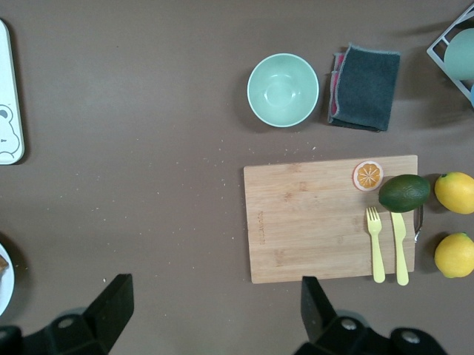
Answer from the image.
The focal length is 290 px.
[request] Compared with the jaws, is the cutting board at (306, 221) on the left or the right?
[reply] right
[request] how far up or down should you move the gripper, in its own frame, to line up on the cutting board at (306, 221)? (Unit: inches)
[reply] 3 down
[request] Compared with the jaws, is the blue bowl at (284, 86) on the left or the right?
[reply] right
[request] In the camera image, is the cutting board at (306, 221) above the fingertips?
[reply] yes
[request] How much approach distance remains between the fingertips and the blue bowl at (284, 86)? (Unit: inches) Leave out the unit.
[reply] 15
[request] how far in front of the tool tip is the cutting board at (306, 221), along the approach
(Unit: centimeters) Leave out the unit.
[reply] 38
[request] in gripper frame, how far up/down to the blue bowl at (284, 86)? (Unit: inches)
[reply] 7 up
